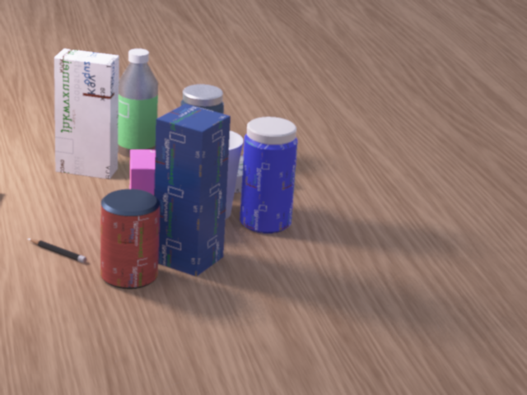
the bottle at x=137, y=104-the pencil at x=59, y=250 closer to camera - the pencil
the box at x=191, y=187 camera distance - 165 centimeters
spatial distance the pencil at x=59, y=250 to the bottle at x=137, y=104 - 35 centimeters
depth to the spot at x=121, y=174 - 197 centimeters
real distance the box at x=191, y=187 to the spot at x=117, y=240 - 12 centimeters
